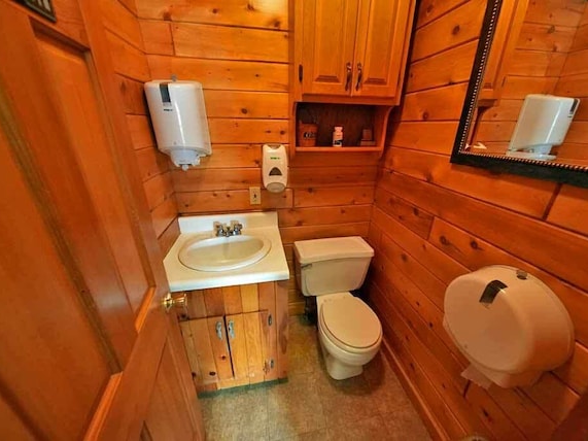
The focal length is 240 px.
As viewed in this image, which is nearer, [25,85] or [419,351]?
[25,85]

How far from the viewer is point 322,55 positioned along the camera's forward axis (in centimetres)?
108

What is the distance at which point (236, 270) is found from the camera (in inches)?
42.8

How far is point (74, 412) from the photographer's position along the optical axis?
0.37 meters

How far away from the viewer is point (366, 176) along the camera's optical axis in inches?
61.8

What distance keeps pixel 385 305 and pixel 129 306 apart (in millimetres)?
1475

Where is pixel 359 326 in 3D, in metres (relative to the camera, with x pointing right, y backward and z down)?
(0.37, -1.30, 0.59)

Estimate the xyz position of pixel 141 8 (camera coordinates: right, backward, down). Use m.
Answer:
(-0.67, -1.09, -0.94)

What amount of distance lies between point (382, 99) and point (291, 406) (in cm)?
170

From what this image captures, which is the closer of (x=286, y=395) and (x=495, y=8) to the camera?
(x=495, y=8)

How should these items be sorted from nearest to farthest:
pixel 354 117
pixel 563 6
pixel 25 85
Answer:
1. pixel 25 85
2. pixel 563 6
3. pixel 354 117

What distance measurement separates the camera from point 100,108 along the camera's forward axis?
0.51m

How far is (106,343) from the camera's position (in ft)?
1.47

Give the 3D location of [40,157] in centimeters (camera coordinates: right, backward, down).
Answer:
(-35, -35, -9)

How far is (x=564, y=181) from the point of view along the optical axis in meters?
0.60

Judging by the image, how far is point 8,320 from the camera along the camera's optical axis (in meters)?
0.28

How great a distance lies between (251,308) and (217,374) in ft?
1.54

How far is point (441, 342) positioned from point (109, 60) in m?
1.56

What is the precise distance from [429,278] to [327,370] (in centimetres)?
83

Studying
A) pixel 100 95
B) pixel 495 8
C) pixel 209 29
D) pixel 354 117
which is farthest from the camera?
pixel 354 117

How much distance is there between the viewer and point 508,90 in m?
0.76

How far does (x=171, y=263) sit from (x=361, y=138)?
125 cm

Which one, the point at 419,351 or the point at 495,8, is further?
the point at 419,351
